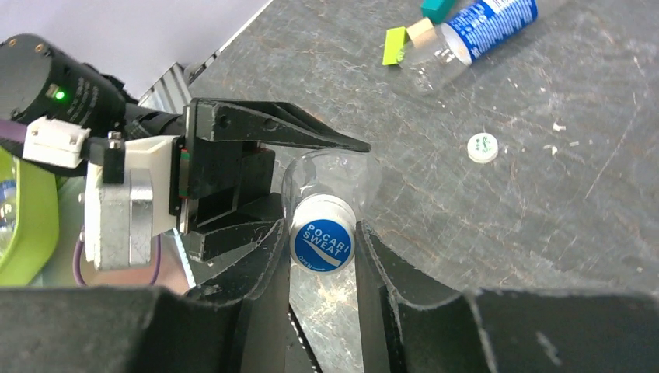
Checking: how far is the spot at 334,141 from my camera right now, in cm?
The depth is 23.4 centimetres.

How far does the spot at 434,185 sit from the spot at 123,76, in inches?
Around 25.0 inches, point to point.

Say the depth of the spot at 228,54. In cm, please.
61.7 centimetres or so.

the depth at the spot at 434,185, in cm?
37.2 centimetres, roughly.

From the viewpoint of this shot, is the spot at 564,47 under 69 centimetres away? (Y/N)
Y.

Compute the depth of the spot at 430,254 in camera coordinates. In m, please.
0.352 metres or so.

